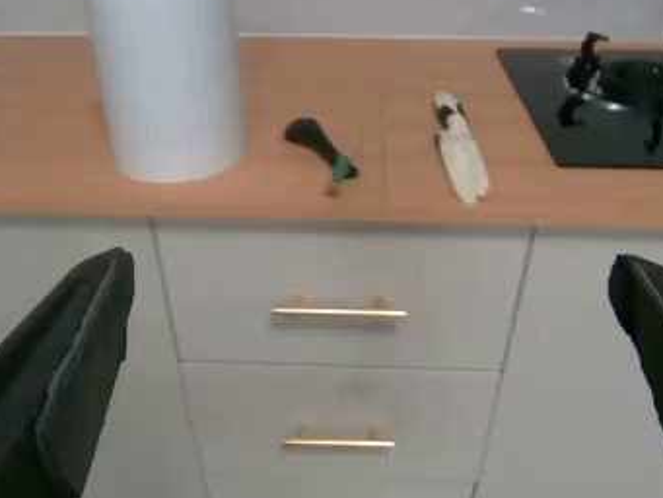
56in — is the spot at pixel (453, 115) closer than that to the camera? (Y/N)
Answer:
Y
In this image, which is closer: the white ribbed utensil holder at (166, 63) or the black spoon at (310, 137)?
Answer:
That's the white ribbed utensil holder.
Could you figure out which of the spot at pixel (255, 216) and the spot at pixel (327, 104) is farther away?
Answer:
The spot at pixel (327, 104) is the farther one.
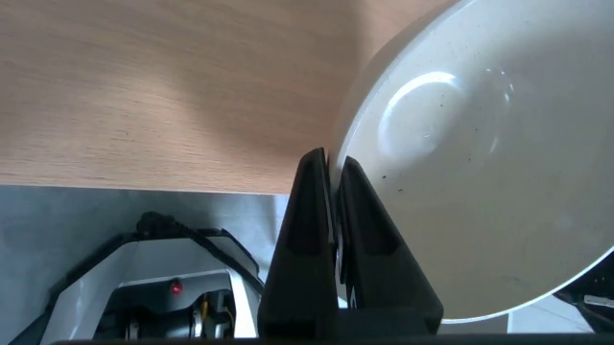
10in — is the bowl at (489, 163) closer than that to the camera? (Y/N)
Answer:
Y
In this image, which is closer: the spot at pixel (71, 226) or the spot at pixel (183, 27)?
Answer:
That's the spot at pixel (183, 27).
Could you figure out which of the spot at pixel (61, 105) and the spot at pixel (473, 275) is farther away?
Answer:
The spot at pixel (473, 275) is the farther one.
